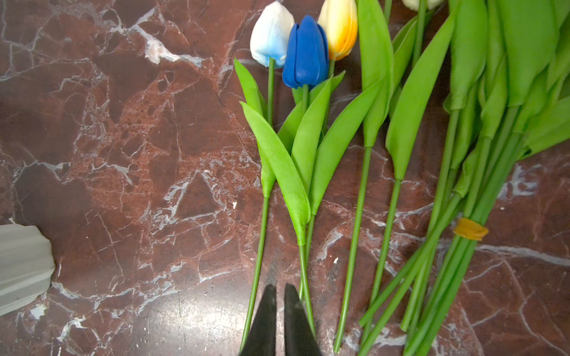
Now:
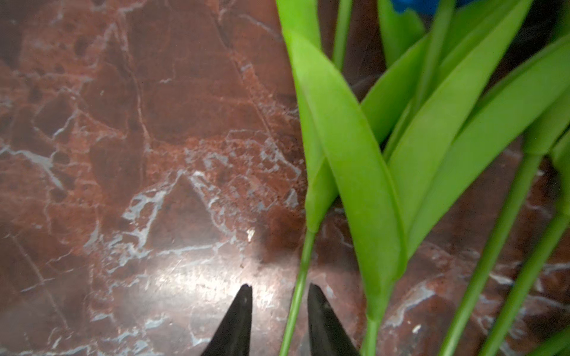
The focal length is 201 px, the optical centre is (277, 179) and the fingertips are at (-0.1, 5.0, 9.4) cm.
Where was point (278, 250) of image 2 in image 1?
[250, 213]
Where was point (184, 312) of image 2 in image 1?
[195, 258]
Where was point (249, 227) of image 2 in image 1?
[234, 200]
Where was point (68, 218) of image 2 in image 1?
[133, 202]
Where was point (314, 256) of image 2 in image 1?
[271, 215]
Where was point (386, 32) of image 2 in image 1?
[295, 96]
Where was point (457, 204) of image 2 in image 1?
[345, 179]
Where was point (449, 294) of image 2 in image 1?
[351, 235]
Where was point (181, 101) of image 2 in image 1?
[199, 134]
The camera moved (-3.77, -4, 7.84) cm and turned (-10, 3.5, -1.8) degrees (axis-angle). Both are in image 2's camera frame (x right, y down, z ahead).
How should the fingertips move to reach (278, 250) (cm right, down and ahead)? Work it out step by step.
Same point in image 1: (250, 213)
Lens distortion: small
Corrected for the turn = (250, 213) rotated by (10, -3.5, 1.8) degrees = (237, 177)
Disparity in y = 177 - 250 = -73 px
Pixels from centre = 177 - 179 = -2 px
Depth = (focal length × move down - pixels from centre × move ahead) / disparity = (201 × (-4) - (-2) × 7.84) / (-73) = (-804 - (-15.68)) / (-73) = -788.32 / (-73) = 10.8 cm
Right of the camera ≈ 0.0 cm
Down from the camera ≈ 3.6 cm
From the fingertips = (right, down, depth) - fingertips = (0.0, 3.6, 10.8) - (-0.1, 5.0, 9.4) = (0.1, -1.4, 1.4) cm
Between the fingers? no
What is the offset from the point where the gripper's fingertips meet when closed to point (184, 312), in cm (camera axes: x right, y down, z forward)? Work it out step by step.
Same point in image 1: (195, 258)
Lens distortion: small
Corrected for the turn = (195, 258) rotated by (10, -3.5, 1.8) degrees = (183, 219)
Disparity in y = 219 - 312 = -93 px
Pixels from centre = 219 - 179 = 40 px
Depth = (focal length × move down - pixels from centre × move ahead) / disparity = (201 × (-4) - 40 × 7.84) / (-93) = (-804 - 313.6) / (-93) = -1117.6 / (-93) = 12.0 cm
Right of the camera ≈ -5.6 cm
Down from the camera ≈ 7.5 cm
From the fingertips = (right, down, depth) - fingertips = (-5.6, 7.5, 12.0) - (-0.1, 5.0, 9.4) = (-5.5, 2.5, 2.6) cm
Between the fingers? no
